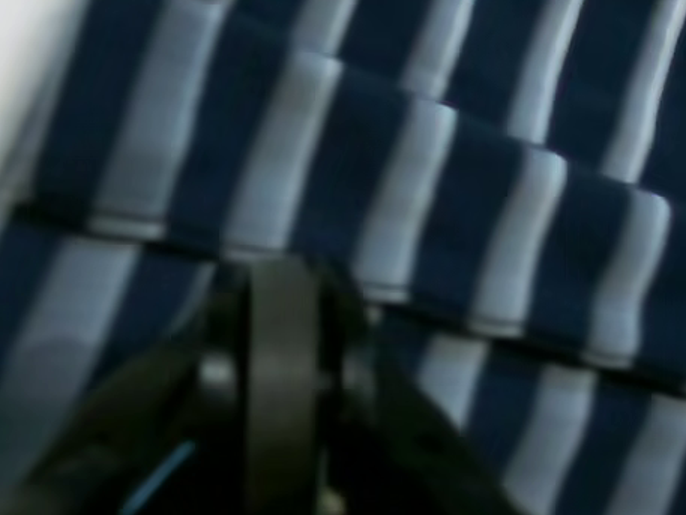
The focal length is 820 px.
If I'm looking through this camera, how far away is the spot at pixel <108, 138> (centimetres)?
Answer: 16.2
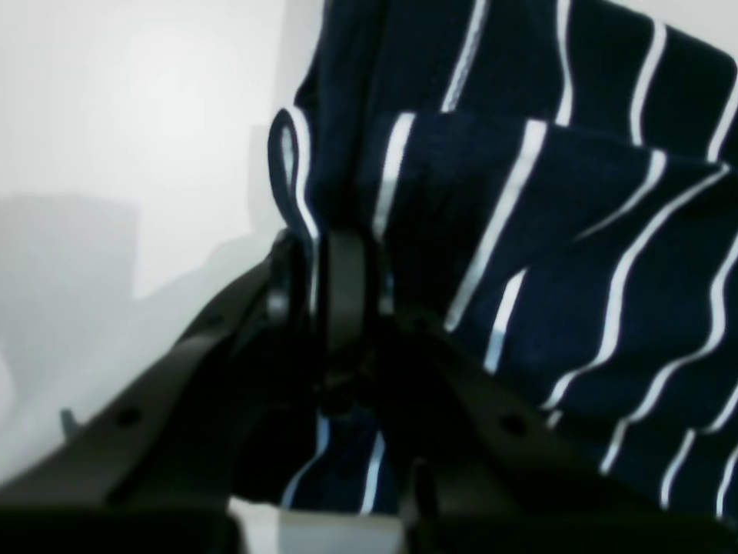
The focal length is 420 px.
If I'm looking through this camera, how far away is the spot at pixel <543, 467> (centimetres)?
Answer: 5.8
